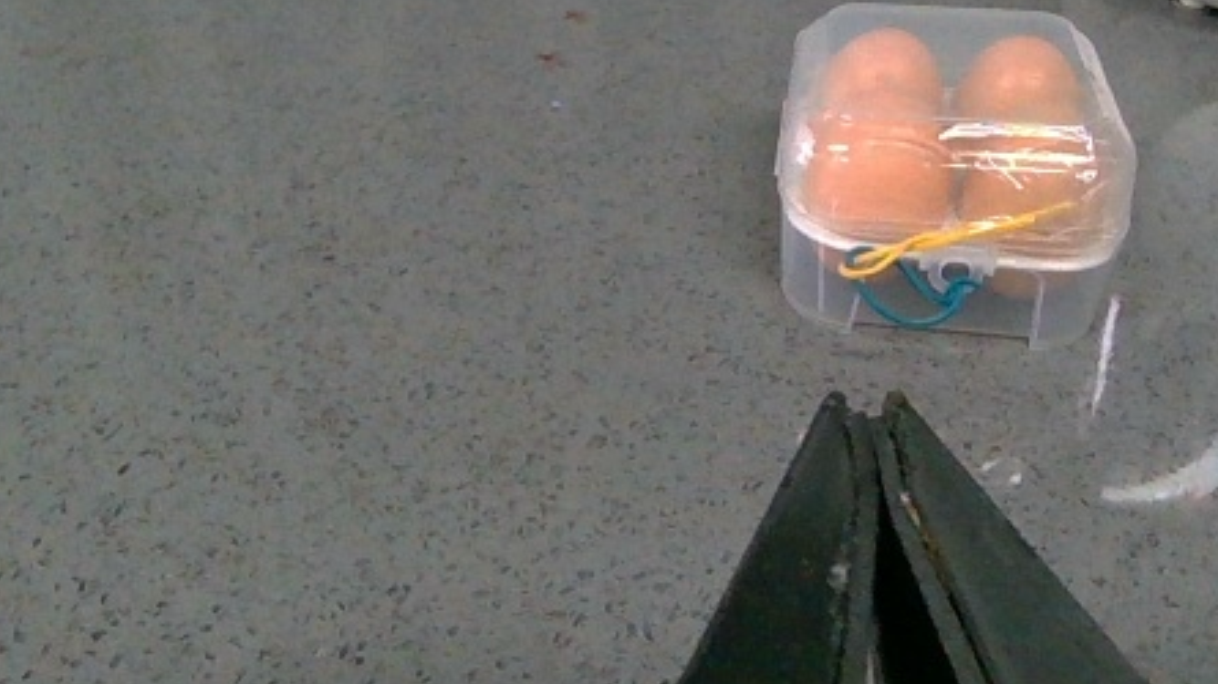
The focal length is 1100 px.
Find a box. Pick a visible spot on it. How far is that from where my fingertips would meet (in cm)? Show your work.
Where the fingertips would meet: pixel (847, 432), depth ~ 10.2 cm
Box: pixel (956, 138), depth ~ 30.4 cm
Forward = object depth - fingertip depth = 30.4 - 10.2 = 20.2 cm
Right of the fingertips ~ 4.8 cm
Down from the fingertips ~ -3.9 cm
Straight-line distance = sqrt(forward**2 + right**2 + down**2) = sqrt(20.2**2 + 4.8**2 + (-3.9)**2) = 21.1 cm
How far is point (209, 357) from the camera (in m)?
0.300
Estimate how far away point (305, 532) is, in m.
0.252
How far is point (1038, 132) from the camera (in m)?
0.302
